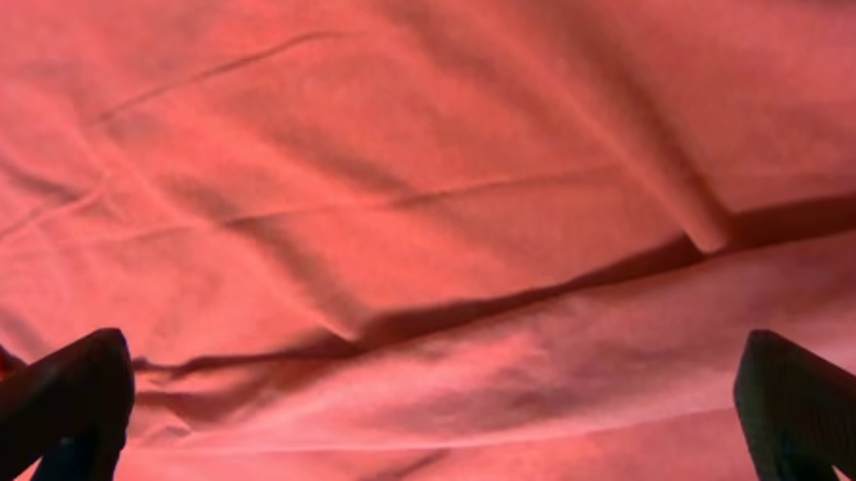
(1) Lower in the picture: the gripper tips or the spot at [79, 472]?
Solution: The spot at [79, 472].
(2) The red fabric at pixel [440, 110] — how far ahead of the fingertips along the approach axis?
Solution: 12.8 cm.
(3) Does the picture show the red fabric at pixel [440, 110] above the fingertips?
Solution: Yes.
